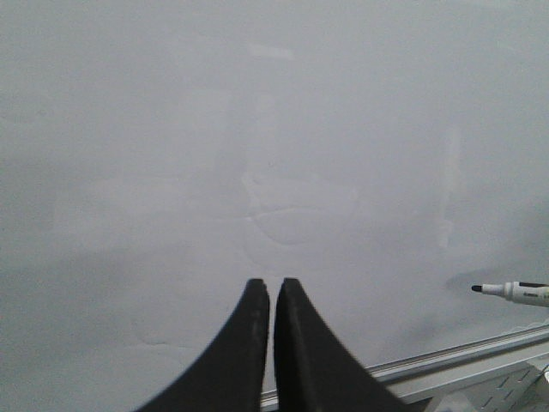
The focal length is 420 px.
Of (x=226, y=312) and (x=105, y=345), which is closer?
(x=105, y=345)

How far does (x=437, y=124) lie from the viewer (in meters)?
0.224

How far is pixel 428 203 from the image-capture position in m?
0.260

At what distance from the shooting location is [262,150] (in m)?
0.192

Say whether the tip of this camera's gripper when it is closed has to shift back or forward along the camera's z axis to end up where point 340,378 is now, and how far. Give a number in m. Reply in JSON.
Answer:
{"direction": "back", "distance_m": 0.046}

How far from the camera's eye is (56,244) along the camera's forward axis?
0.589 ft

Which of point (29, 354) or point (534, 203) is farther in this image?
point (534, 203)

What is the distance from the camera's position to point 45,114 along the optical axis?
0.489 ft

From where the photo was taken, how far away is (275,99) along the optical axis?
0.180m

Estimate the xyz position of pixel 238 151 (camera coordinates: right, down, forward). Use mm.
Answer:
(-16, -17, 187)

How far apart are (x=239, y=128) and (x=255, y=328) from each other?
110 mm

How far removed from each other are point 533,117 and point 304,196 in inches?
5.79

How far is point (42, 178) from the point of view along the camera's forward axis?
161 millimetres

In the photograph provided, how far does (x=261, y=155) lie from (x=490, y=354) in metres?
0.409

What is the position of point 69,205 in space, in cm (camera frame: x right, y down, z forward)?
(-8.3, 0.7, 17.2)

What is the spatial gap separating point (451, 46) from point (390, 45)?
0.034 metres

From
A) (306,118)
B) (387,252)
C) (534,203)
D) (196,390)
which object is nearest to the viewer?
(196,390)

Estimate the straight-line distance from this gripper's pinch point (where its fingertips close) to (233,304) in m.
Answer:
0.134

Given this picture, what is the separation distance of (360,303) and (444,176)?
0.105 meters

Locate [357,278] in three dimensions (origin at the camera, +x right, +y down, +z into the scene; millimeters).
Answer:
(54, 58, 276)

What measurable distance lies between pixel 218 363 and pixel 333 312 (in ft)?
0.740

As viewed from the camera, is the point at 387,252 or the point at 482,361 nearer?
the point at 387,252

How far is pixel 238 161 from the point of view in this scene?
19.0 cm

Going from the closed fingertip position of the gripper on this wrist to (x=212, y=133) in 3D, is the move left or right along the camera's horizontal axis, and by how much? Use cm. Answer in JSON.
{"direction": "left", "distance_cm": 2.6}

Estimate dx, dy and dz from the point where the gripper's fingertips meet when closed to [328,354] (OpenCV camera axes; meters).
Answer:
(0.010, -0.003, -0.039)

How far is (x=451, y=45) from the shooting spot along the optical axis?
199 mm

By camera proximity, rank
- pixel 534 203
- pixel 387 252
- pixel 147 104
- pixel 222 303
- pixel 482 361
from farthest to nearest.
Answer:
pixel 482 361 > pixel 534 203 > pixel 387 252 > pixel 222 303 > pixel 147 104
